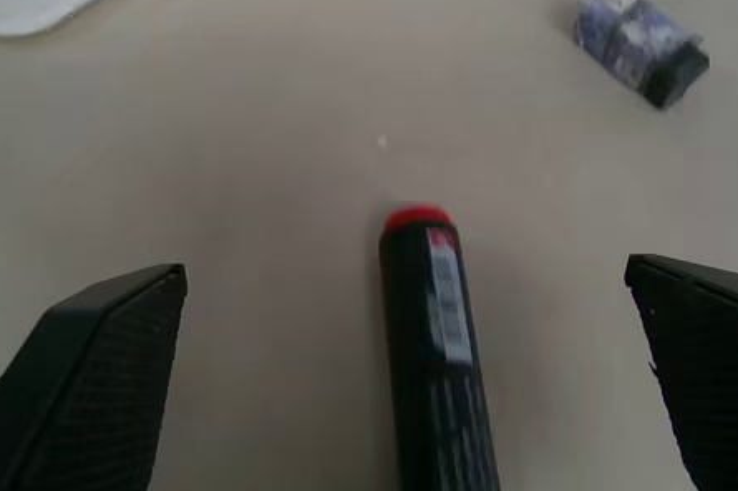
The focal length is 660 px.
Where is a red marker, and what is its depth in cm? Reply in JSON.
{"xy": [438, 375], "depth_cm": 13.4}
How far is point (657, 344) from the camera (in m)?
0.09
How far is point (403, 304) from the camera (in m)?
0.15
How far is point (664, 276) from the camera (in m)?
0.09
